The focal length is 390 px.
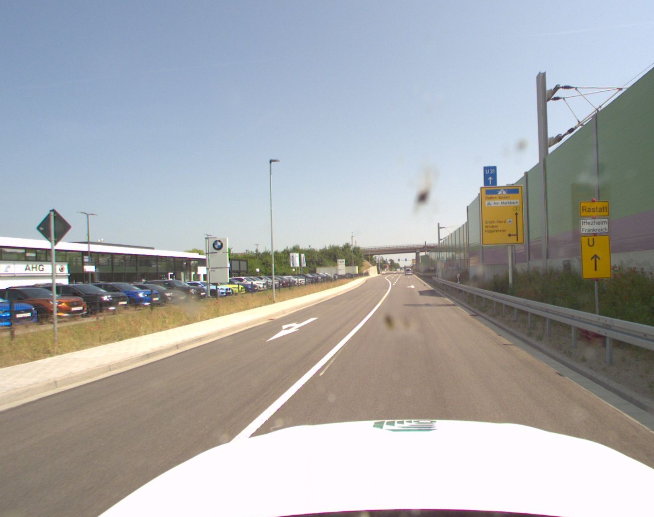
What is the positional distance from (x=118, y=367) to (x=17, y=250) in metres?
51.9

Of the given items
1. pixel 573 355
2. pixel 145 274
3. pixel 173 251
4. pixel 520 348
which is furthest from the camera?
pixel 173 251

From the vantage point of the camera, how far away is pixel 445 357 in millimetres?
6913

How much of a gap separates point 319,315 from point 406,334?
6479 mm

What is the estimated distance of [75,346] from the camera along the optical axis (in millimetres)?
9904

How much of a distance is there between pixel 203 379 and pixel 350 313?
9.42 metres

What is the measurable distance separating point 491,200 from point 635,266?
7682 mm

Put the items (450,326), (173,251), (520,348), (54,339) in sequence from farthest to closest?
(173,251) > (450,326) > (54,339) > (520,348)

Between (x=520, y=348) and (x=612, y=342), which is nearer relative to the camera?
(x=612, y=342)

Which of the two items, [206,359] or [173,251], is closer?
[206,359]

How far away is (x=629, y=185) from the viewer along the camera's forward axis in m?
9.64

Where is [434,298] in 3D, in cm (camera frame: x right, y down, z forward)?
(629, 230, 2169)

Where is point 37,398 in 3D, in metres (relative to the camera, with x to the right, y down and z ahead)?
(-4.16, 2.06, 6.62)

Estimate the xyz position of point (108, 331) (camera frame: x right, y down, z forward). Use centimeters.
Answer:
(-543, 189, 1123)

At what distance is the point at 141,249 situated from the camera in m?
68.3

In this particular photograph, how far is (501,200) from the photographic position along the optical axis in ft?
53.6

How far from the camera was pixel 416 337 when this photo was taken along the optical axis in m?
9.20

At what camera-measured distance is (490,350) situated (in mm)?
7383

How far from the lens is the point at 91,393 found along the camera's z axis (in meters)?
6.54

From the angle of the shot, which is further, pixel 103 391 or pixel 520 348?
pixel 520 348

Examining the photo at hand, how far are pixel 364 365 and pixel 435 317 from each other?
701 centimetres

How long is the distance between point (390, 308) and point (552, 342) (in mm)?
9810

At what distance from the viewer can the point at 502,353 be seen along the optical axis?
707cm
